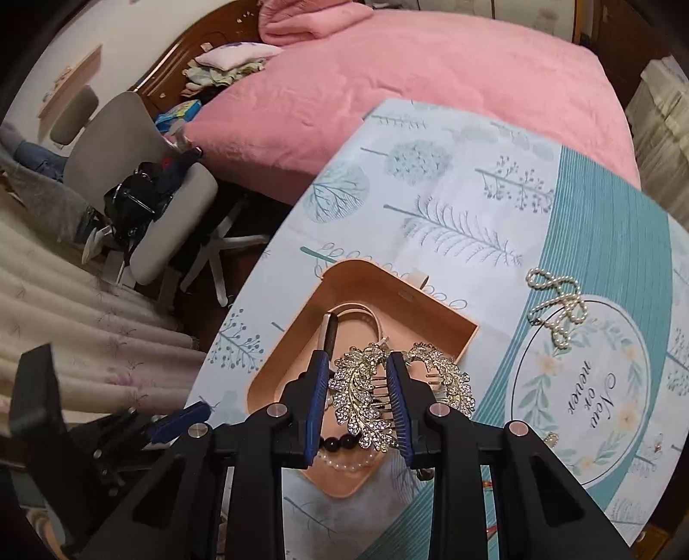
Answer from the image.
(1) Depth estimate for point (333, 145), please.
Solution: 559 millimetres.
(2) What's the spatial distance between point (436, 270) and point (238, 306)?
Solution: 230 millimetres.
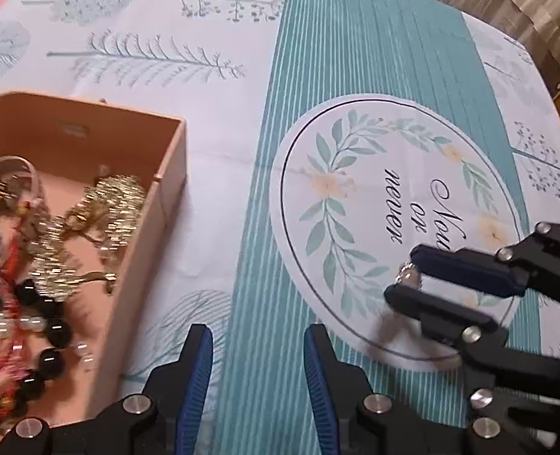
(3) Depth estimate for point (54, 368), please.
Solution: 134 millimetres.
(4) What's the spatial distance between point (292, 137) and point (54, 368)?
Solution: 195 millimetres.
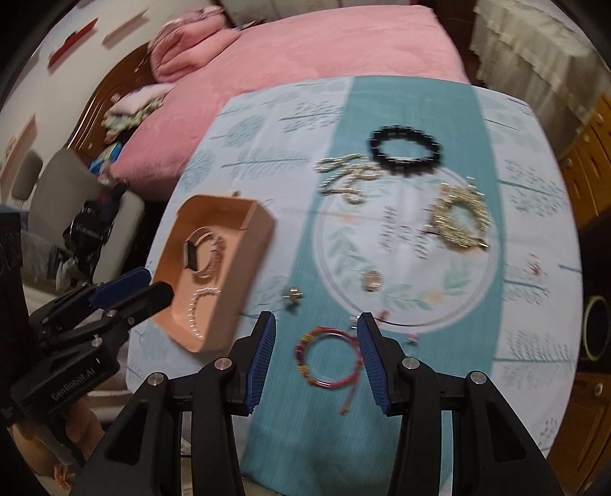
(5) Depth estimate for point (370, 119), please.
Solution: 296 millimetres.
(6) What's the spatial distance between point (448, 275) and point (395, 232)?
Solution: 73 millimetres.
